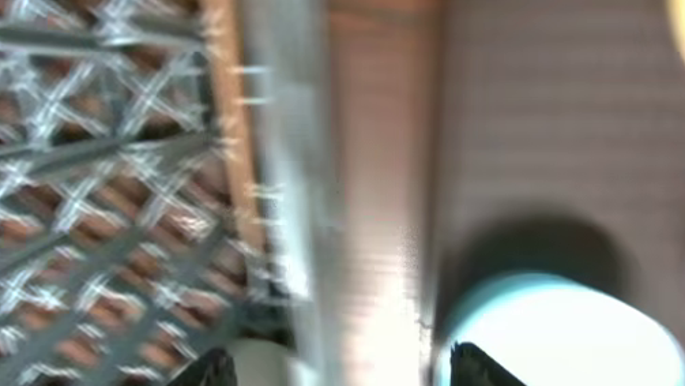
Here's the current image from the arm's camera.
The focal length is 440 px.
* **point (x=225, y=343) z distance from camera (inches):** 10.6
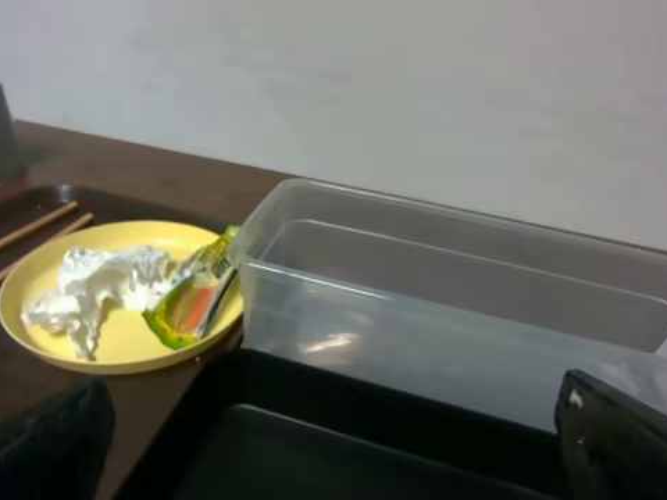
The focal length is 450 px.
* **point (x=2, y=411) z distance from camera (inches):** 10.2
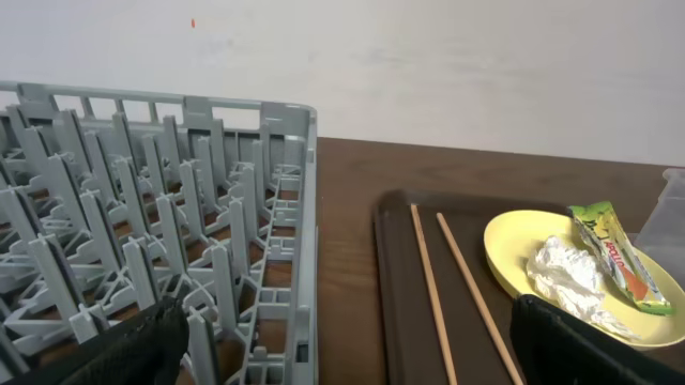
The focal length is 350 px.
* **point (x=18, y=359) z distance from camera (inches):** 8.7
